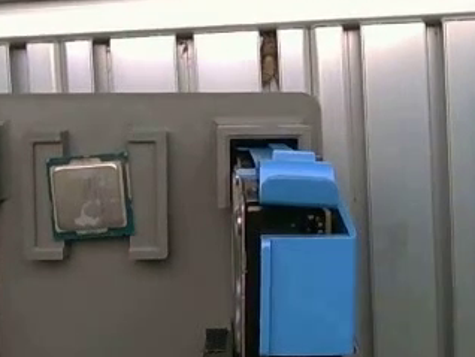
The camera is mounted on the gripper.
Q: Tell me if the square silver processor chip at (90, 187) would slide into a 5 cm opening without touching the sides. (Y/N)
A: Y
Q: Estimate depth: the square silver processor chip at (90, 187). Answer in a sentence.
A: The camera sees the square silver processor chip at (90, 187) at a depth of 26.3 cm.
